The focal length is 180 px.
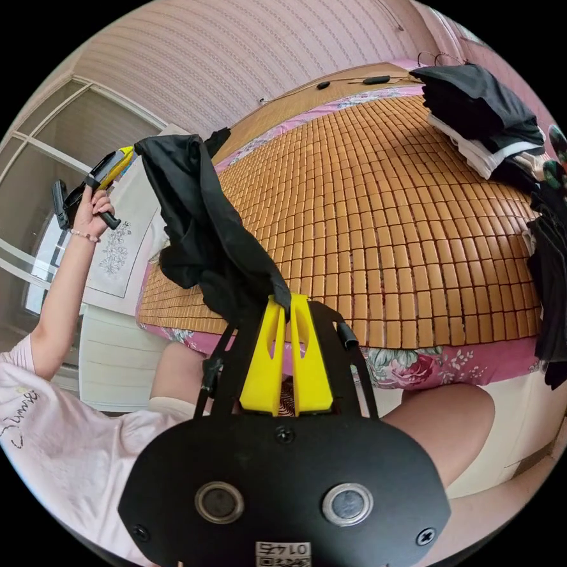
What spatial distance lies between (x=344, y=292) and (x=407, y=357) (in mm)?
125

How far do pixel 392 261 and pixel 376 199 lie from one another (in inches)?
4.80

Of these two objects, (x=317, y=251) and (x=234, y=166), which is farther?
(x=234, y=166)

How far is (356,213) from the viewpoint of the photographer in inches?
11.11

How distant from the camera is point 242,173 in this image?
612 millimetres

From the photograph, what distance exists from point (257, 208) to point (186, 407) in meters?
0.50

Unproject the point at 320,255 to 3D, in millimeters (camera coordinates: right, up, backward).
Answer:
(62, 49, -298)

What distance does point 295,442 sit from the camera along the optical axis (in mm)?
39

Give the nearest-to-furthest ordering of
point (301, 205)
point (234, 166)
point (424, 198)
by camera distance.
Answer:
point (424, 198)
point (301, 205)
point (234, 166)

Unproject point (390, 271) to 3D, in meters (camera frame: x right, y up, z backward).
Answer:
(0.149, 0.018, -0.223)

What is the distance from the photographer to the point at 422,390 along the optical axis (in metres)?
0.17

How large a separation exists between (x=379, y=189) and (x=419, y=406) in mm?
343

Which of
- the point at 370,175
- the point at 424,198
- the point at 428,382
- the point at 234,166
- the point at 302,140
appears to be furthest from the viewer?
the point at 234,166

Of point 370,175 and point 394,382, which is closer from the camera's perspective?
point 394,382

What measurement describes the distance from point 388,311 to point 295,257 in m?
0.18

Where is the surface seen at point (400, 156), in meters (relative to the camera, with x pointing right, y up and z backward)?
(0.236, 0.263, -0.265)

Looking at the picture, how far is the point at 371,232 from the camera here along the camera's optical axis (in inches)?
10.08

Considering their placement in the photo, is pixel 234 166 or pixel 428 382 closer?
pixel 428 382

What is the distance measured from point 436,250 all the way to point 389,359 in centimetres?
16.4

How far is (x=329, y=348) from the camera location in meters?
0.08

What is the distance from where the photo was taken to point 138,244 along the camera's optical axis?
986 mm

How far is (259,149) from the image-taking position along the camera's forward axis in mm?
630

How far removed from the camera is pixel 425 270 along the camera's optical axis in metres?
0.20
